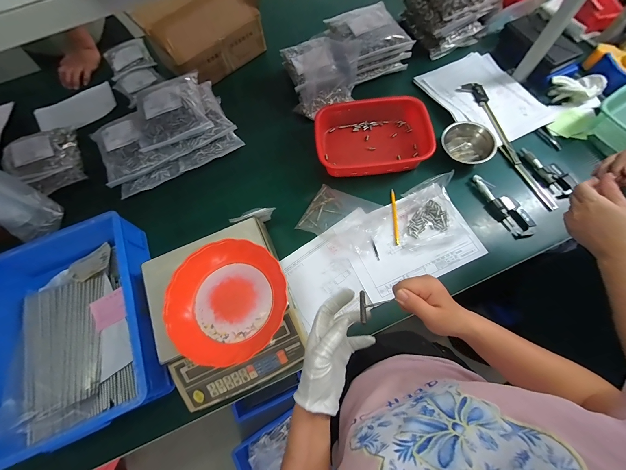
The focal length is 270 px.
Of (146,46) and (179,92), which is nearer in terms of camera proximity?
(179,92)

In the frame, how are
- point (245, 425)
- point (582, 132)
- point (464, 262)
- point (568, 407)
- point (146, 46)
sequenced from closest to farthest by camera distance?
point (568, 407)
point (464, 262)
point (582, 132)
point (146, 46)
point (245, 425)

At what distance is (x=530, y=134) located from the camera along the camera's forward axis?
27.69 inches

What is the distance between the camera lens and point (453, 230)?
0.616 m

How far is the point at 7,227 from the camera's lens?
0.632 meters

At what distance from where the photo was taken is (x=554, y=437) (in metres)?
0.195

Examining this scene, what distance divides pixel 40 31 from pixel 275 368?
48.29 inches

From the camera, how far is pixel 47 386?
0.511 meters

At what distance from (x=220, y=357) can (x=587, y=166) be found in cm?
95.2

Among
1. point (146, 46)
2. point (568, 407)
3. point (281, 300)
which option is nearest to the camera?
point (568, 407)

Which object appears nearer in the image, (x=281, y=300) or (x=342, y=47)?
(x=281, y=300)

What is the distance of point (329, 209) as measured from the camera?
0.672 meters

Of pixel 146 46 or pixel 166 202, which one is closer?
pixel 166 202

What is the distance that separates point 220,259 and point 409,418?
385mm

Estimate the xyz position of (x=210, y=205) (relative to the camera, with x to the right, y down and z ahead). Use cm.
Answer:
(-28.0, -8.0, 73.5)

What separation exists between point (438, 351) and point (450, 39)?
2.733 feet

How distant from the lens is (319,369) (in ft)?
0.999

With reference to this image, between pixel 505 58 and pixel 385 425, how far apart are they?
97.5 cm

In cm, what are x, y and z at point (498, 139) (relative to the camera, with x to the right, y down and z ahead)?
(46.9, -24.0, 67.7)

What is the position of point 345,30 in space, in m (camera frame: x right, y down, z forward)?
(0.089, -0.566, 0.742)

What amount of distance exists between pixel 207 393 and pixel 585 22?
4.410 feet

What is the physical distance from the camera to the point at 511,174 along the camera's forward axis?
2.206ft

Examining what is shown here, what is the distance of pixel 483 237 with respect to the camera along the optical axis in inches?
24.45
